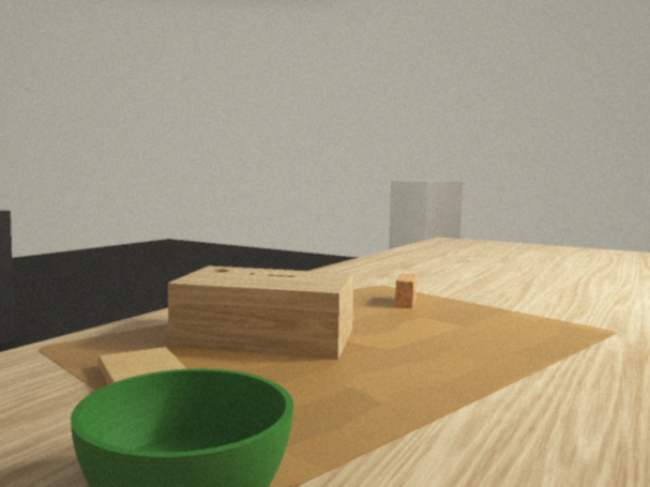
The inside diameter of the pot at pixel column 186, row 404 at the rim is 9.9 cm.
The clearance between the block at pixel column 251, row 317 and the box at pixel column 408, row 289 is 12.0 cm.
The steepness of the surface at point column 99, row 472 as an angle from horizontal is 79 deg.
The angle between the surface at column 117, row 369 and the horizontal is 0 deg.
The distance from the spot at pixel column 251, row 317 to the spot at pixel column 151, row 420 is 19.2 cm.
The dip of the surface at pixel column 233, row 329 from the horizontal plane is 90 deg.
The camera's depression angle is 7 deg.
